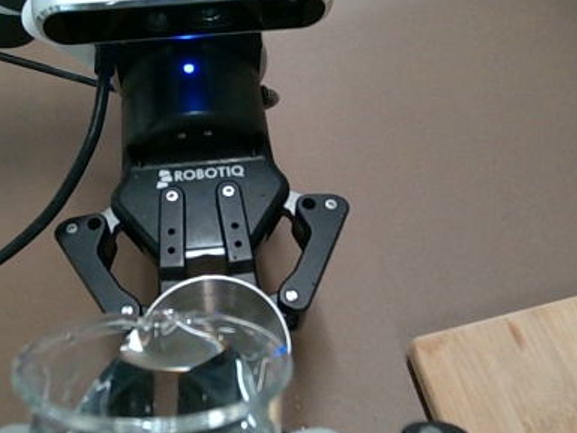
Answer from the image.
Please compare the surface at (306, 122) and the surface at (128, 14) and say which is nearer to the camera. the surface at (128, 14)
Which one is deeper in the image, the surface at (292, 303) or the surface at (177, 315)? the surface at (292, 303)
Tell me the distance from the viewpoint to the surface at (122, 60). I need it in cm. about 25.1 centimetres
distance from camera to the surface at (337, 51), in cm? about 46.9 centimetres
